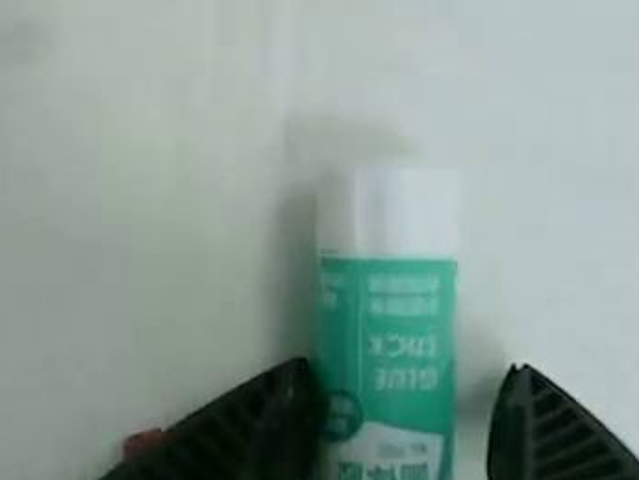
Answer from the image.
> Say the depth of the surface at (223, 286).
15.1 cm
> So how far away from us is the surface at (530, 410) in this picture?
11.5 cm
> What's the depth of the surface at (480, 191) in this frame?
15.6 cm
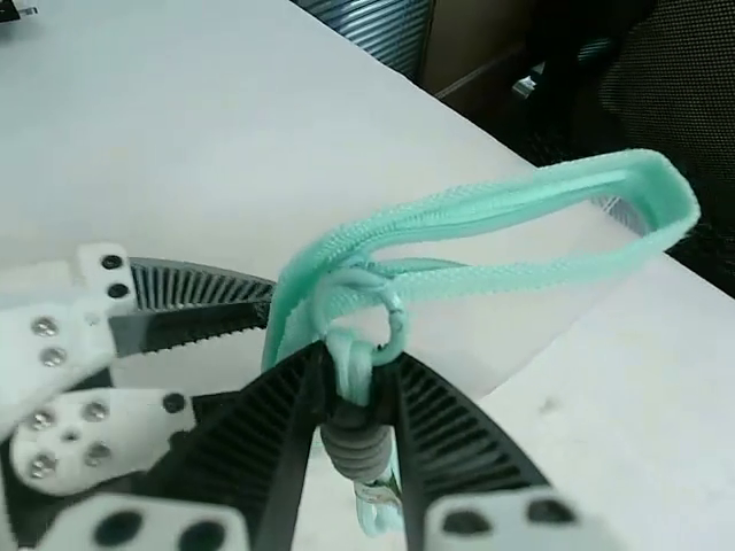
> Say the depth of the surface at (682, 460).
33.2 cm
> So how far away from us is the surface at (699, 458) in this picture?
33.6 cm
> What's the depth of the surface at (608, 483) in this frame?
31.6 cm
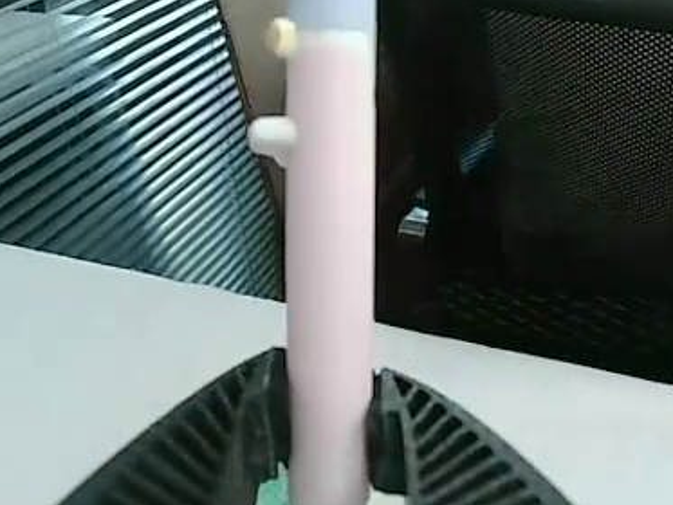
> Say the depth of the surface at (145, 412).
42.2 cm
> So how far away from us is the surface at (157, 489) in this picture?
10.0 cm
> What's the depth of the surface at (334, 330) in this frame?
12.9 cm
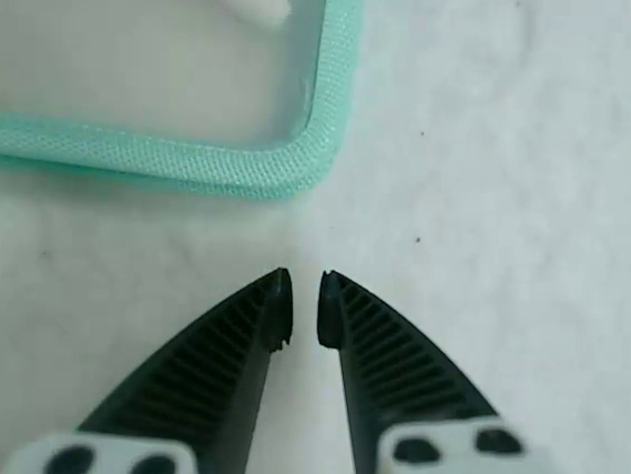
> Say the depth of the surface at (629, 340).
17.3 cm
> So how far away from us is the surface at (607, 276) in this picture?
17.5 cm
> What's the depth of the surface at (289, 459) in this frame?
16.2 cm
